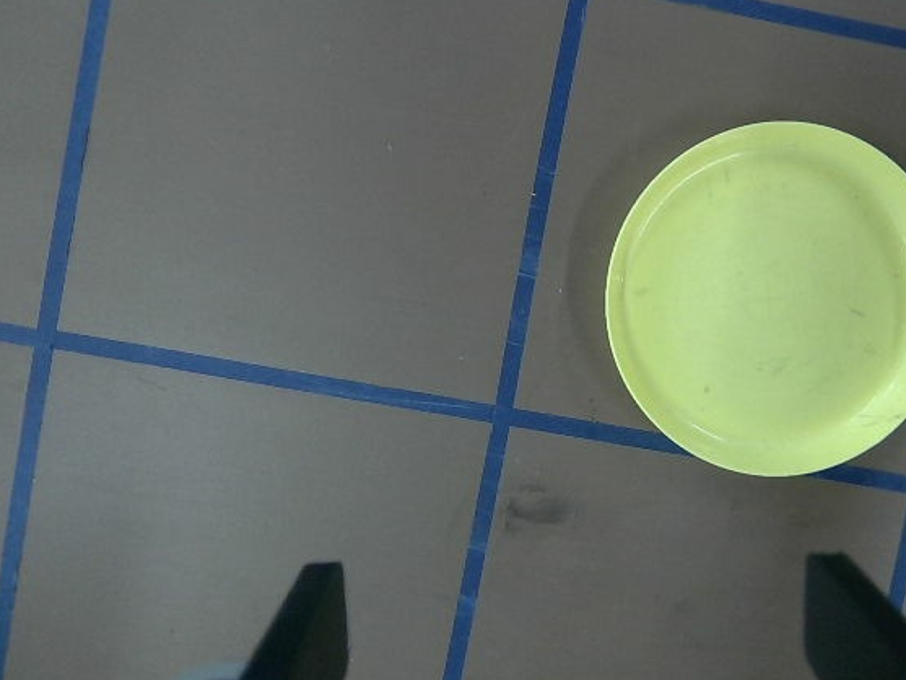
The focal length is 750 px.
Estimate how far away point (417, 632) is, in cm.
41.0
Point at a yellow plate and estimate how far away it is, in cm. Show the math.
Location: (781, 296)
Endpoints: (779, 122), (779, 475)
Apparent size = 475 - 122 = 353 px
Physical size ≈ 18.5 cm
Distance from the camera = focal length · physical size / apparent size = 750 · 18.5 / 353 = 39.3 cm
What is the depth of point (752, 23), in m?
0.398
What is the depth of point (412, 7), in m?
0.390
